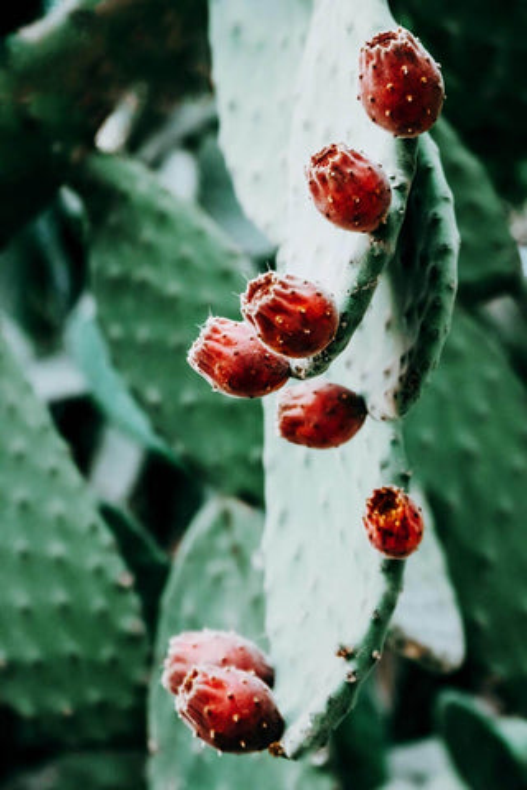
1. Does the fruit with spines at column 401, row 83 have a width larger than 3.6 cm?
Yes
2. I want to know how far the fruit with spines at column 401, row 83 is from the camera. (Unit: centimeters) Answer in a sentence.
The distance from the camera to the fruit with spines at column 401, row 83 is 95.5 cm.
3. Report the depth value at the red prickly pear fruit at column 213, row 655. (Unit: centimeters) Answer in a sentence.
The camera is separated from the red prickly pear fruit at column 213, row 655 by 107.0 cm.
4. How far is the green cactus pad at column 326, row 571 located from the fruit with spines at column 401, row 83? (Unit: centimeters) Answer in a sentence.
Between the green cactus pad at column 326, row 571 and the fruit with spines at column 401, row 83, the distance is 33.1 cm.
